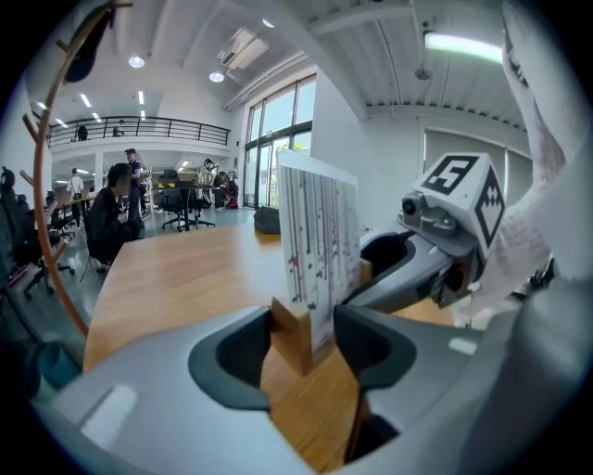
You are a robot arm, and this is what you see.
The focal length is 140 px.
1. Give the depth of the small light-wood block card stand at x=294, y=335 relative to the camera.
76 millimetres
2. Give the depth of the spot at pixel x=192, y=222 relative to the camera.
2233 millimetres
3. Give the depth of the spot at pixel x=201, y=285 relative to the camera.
267 millimetres
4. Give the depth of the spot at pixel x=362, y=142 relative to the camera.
2351 millimetres
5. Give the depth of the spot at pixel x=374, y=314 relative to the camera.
65 millimetres
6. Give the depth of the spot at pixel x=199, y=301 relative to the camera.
224 millimetres
